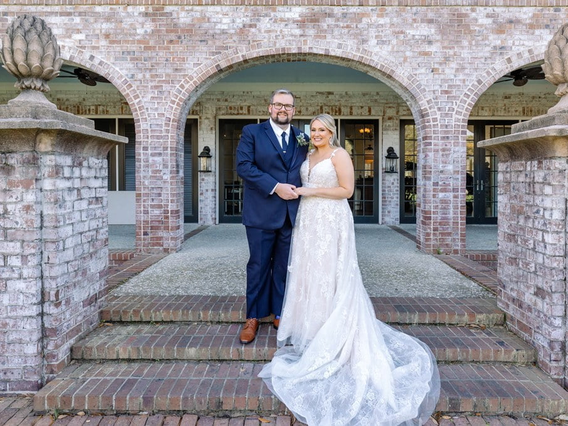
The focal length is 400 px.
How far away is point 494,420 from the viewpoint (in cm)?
227

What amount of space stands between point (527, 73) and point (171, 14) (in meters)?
5.55

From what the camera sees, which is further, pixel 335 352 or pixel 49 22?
pixel 49 22

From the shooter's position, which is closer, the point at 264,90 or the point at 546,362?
the point at 546,362

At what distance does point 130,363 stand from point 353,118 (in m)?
7.39

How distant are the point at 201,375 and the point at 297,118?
280 inches

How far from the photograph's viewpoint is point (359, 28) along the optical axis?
5645 millimetres

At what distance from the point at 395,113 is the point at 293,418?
7.83 m

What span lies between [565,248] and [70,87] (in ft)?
31.1

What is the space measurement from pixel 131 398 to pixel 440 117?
204 inches

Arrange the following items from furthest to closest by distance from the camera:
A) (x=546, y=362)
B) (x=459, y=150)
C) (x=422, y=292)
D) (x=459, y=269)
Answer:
(x=459, y=150) > (x=459, y=269) > (x=422, y=292) > (x=546, y=362)

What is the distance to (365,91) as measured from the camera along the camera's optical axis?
8792 mm

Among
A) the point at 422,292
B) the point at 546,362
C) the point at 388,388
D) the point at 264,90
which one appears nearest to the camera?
the point at 388,388

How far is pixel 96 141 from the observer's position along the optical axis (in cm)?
304

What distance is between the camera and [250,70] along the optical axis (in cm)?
780

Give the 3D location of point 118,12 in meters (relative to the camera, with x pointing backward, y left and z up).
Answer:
(-5.71, 2.33, 2.82)

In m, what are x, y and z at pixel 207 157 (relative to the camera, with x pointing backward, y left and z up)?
(-8.87, 1.68, 1.22)

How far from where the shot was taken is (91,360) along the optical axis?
281 cm

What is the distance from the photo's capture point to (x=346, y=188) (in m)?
2.61

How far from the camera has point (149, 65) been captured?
5.77 metres

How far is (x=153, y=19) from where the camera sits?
225 inches

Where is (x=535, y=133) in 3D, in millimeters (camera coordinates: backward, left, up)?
(-2508, -1607, 510)
